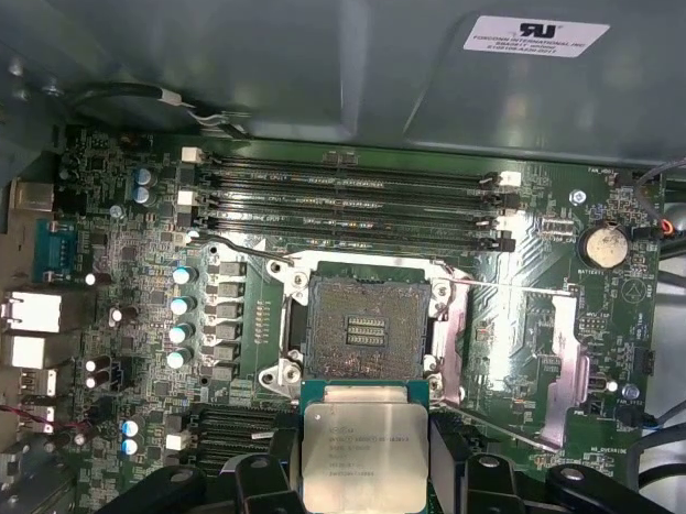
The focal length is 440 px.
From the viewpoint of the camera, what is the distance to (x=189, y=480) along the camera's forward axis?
9.6 cm

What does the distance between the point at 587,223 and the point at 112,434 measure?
0.264 m

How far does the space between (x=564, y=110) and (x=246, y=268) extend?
0.154 metres

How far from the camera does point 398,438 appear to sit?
14.3cm

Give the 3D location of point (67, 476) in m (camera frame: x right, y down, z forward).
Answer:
(-0.141, 0.112, 0.219)

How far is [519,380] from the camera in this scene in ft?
0.718

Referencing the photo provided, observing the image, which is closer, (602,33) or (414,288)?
(602,33)

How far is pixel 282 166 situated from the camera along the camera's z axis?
0.714 ft

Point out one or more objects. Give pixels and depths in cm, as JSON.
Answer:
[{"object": "motherboard", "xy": [132, 201], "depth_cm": 22.0}, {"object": "socket", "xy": [369, 323], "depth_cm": 21.6}, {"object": "cpu", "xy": [362, 461], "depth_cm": 14.3}, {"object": "load plate", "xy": [562, 367], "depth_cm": 21.7}]

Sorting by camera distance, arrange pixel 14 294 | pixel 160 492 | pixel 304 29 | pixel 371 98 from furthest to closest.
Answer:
1. pixel 14 294
2. pixel 371 98
3. pixel 304 29
4. pixel 160 492

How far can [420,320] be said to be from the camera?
0.705 feet

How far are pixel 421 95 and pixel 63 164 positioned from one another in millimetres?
181

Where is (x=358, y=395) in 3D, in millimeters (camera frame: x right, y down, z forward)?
(5, 47, 146)

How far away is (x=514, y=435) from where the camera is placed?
0.216 metres

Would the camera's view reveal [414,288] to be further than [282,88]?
Yes

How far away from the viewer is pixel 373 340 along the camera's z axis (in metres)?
0.217

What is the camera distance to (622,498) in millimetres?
92

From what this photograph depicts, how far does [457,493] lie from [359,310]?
116 mm
